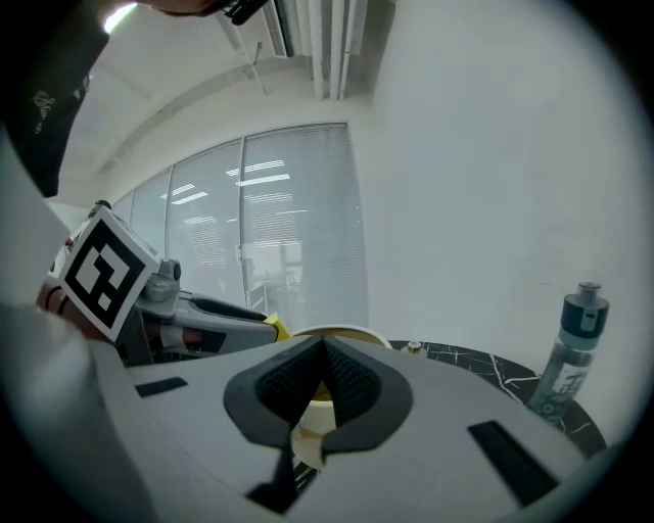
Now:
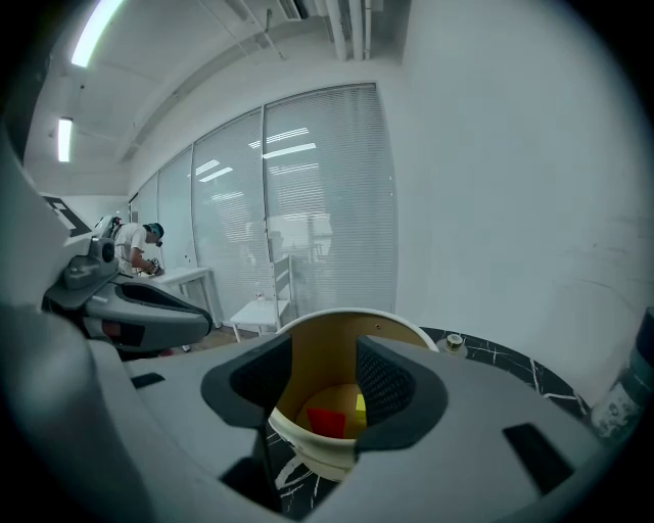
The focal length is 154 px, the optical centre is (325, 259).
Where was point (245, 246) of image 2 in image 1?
[218, 274]
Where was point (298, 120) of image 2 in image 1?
[275, 152]
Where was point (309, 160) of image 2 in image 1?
[283, 191]
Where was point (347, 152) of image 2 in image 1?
[319, 186]
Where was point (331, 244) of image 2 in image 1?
[303, 271]
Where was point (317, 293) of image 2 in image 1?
[291, 320]
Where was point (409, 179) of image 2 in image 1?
[374, 210]
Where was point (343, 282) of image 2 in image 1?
[317, 307]
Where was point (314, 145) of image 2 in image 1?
[288, 176]
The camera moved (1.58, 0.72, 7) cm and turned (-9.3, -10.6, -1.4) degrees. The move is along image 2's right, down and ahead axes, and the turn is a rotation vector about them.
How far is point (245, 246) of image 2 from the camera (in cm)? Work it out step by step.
Match in image 1: (218, 274)
Lens distortion: too large to triangulate
Depth ≈ 140.7 cm
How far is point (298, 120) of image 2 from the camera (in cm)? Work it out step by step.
Match in image 1: (275, 152)
Lens distortion: too large to triangulate
Depth ≈ 110.7 cm
